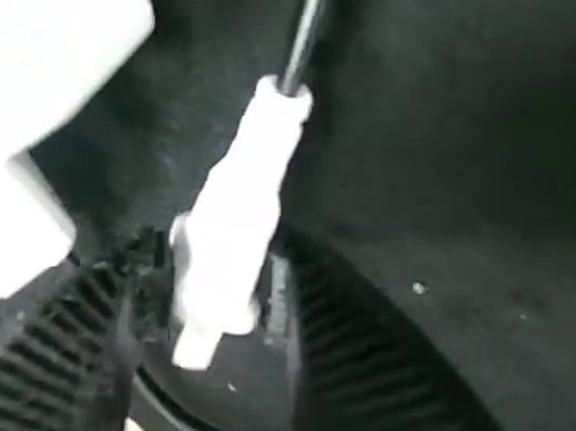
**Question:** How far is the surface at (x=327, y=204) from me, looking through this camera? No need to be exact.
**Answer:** 13 centimeters

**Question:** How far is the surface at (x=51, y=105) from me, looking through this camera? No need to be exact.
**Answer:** 9 centimeters

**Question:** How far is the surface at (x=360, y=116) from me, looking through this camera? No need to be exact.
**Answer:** 11 centimeters

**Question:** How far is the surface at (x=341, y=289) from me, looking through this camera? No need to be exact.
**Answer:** 11 centimeters

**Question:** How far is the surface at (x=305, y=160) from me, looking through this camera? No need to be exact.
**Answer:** 12 centimeters

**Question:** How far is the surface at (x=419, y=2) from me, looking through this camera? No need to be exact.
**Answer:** 10 centimeters

